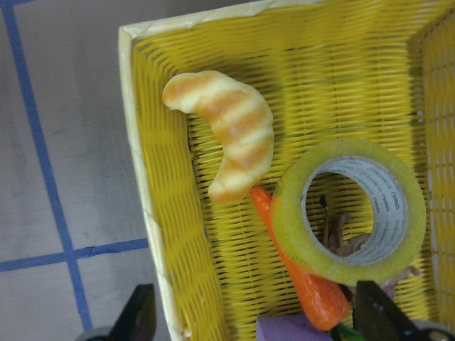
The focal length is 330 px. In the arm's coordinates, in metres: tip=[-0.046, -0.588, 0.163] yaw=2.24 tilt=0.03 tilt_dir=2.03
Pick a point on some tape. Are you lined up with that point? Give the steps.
Tape: pixel (391, 186)
Going straight down, the gripper lands at: (238, 215)
Offset right in the picture ≈ 0.118 m
Offset up in the picture ≈ 0.033 m
Picture right, in the arm's axes = (cos(yaw), sin(yaw)) = (cos(2.24), sin(2.24)) = (-0.620, 0.784)
Picture up, in the arm's axes = (-sin(yaw), cos(yaw)) = (-0.784, -0.620)
Move = offset right * picture right + offset up * picture up = 0.118 * (-0.620, 0.784) + 0.033 * (-0.784, -0.620) = (-0.099, 0.072) m
Goal = tip + move = (-0.046, -0.588) + (-0.099, 0.072) = (-0.145, -0.516) m
Length of the move = sqrt((-0.099)^2 + 0.072^2) = 0.122 m
Lined up (within 0.02 m)? 0.122 >= 0.02, so no
